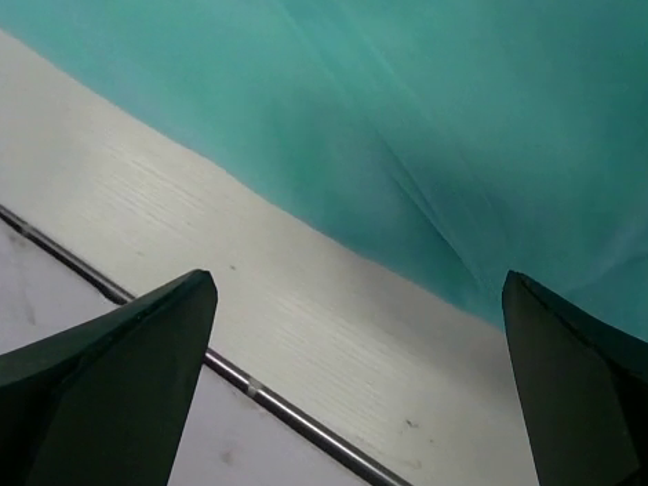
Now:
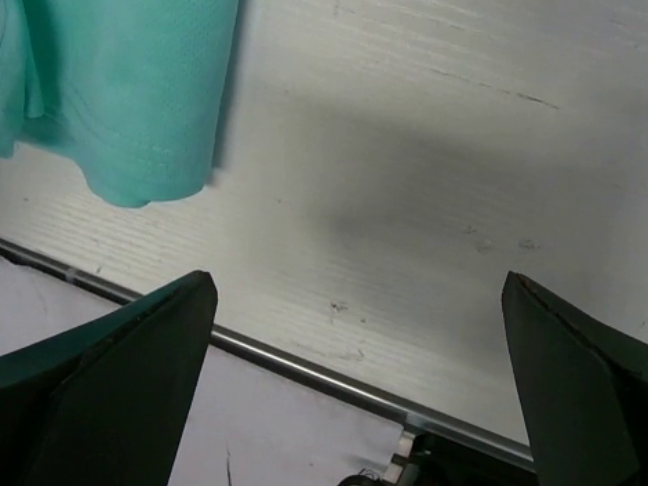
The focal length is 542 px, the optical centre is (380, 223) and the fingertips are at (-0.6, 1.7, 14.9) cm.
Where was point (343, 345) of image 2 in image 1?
[405, 454]
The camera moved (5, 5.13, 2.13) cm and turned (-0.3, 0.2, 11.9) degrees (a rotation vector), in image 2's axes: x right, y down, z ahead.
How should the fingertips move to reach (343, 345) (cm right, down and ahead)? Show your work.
Same point in image 1: (405, 454)
Lens distortion: small
With the camera's turn undone = (405, 454) rotated by (0.3, -0.2, -11.9) degrees = (450, 441)
Shift in x = 450 - 343 = 107 px
Pixels from centre = 450 - 380 = 70 px
Depth = (focal length * move right - pixels from centre * move ahead) / shift = (542 * 5 - 70 * 2.13) / 107 = (2710 - 149.1) / 107 = 2560.9 / 107 = 23.9 cm
Right of the camera = (x - centre x) * depth / focal length = (343 - 380) * 23.9 / 542 = -1.6 cm
Down from the camera = (y - centre y) * depth / focal length = (345 - 223) * 23.9 / 542 = 5.4 cm
From the fingertips = (right, down, depth) - fingertips = (-1.6, 5.4, 23.9) - (-0.6, 1.7, 14.9) = (-1.0, 3.7, 9.0) cm
Would the fingertips close on that exact spot? no
